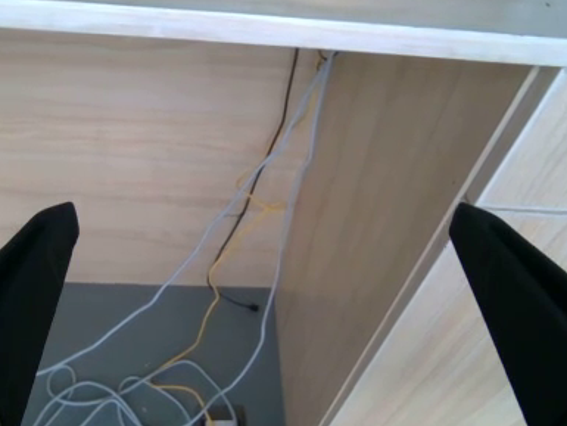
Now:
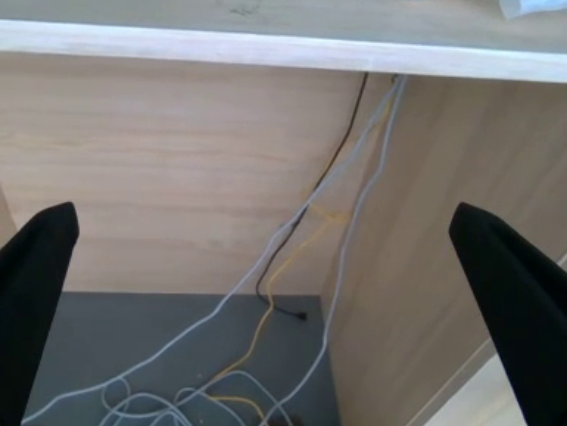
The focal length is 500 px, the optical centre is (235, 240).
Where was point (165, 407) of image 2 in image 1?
[108, 395]
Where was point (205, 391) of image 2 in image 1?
[150, 380]
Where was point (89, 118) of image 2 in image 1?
[23, 104]
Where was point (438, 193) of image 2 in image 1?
[352, 179]
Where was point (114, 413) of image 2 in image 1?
[57, 400]
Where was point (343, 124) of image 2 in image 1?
[278, 112]
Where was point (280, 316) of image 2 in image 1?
[230, 307]
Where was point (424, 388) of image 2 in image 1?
[340, 375]
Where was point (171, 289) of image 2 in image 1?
[124, 279]
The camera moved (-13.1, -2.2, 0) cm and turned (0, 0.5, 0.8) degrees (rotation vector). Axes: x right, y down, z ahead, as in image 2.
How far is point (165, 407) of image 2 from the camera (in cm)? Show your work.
Same point in image 1: (108, 395)
Lens distortion: small
With the camera's turn undone = (108, 395) rotated by (0, -0.5, -0.8) degrees = (106, 397)
Disparity in x = 106 - 165 = -59 px
Pixels from centre = 106 - 235 = -129 px
Depth = (focal length * move right - pixels from centre * move ahead) / disparity = (500 * (-13.1) - (-129) * 0) / (-59) = (-6550 - 0) / (-59) = -6550 / (-59) = 111.0 cm
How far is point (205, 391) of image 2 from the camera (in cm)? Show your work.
Same point in image 1: (150, 380)
Lens distortion: small
With the camera's turn undone = (150, 380) rotated by (0, -0.5, -0.8) degrees = (147, 381)
Disparity in x = 147 - 205 = -58 px
Pixels from centre = 147 - 235 = -88 px
Depth = (focal length * move right - pixels from centre * move ahead) / disparity = (500 * (-13.1) - (-88) * 0) / (-58) = (-6550 - 0) / (-58) = -6550 / (-58) = 112.9 cm
